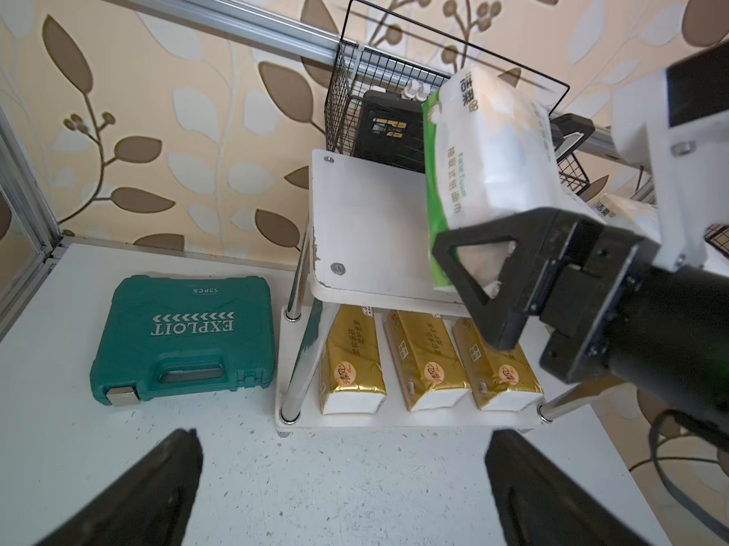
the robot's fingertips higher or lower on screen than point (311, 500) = higher
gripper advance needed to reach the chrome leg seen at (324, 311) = 153 mm
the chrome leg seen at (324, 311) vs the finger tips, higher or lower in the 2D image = higher
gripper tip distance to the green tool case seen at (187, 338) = 450 mm
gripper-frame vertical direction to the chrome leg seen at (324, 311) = down
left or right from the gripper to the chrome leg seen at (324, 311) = left
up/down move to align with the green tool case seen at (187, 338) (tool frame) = down: 210 mm
